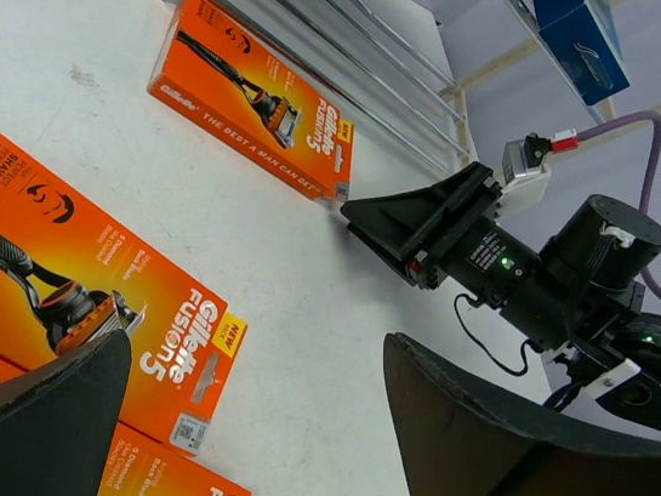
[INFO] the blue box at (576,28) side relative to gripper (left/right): Right
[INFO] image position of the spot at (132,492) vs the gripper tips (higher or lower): Lower
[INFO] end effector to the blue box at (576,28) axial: 31 cm
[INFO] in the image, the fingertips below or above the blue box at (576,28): Below
